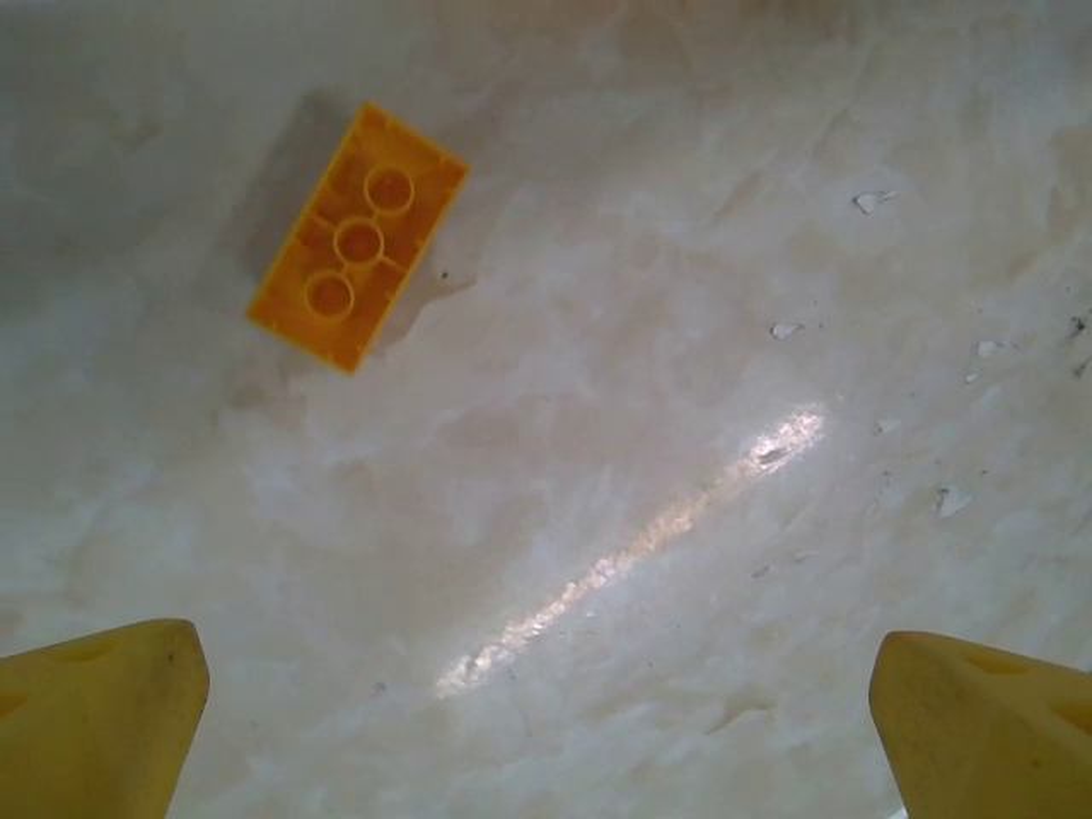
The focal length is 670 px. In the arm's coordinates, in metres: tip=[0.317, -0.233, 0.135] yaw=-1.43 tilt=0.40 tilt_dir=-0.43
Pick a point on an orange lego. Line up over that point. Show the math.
Orange lego: at (362, 234)
Going straight down, the gripper lands at: (452, 479)
Offset right in the image ≈ -0.025 m
Offset up in the image ≈ 0.071 m
Image right, in the arm's axes = (cos(yaw), sin(yaw)) = (cos(-1.43), sin(-1.43)) = (0.140, -0.990)
Image up, in the arm's axes = (-sin(yaw), cos(yaw)) = (0.990, 0.140)
Move = offset right · image right + offset up · image up = -0.025 · (0.140, -0.990) + 0.071 · (0.990, 0.140) = (0.067, 0.035) m
Target = tip + move = (0.317, -0.233) + (0.067, 0.035) = (0.384, -0.198) m
Length of the move = √(0.067² + 0.035²) = 0.076 m
Lined up already (within 0.02 m)? 0.076 ≥ 0.02, so no
